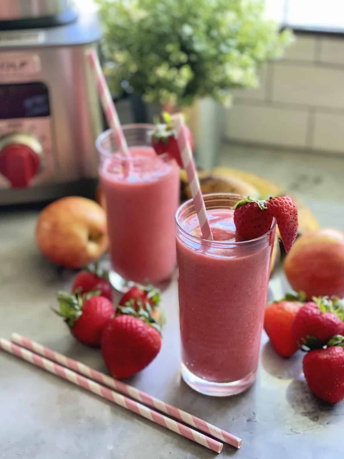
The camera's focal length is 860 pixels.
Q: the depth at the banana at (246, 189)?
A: 74.4 cm
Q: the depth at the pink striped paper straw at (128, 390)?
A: 60.2 cm
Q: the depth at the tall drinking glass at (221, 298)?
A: 56.6 cm
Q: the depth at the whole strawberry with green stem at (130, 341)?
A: 59.5 cm
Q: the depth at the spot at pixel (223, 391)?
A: 60.5 cm
